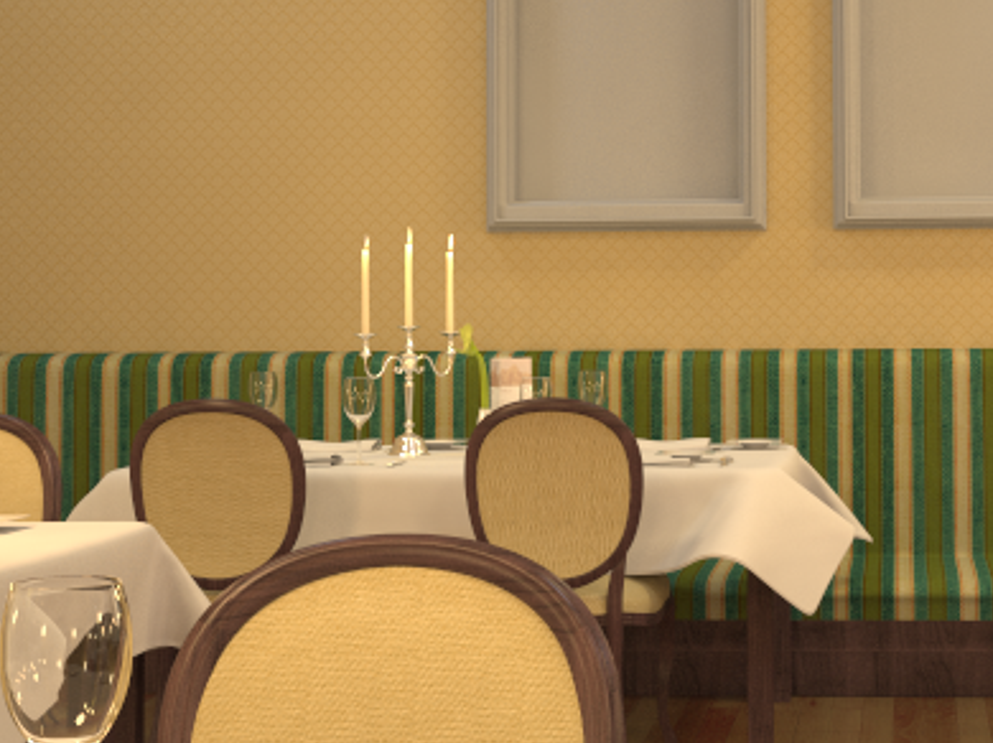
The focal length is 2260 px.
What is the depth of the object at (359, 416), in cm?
601.8
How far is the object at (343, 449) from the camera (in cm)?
660.5
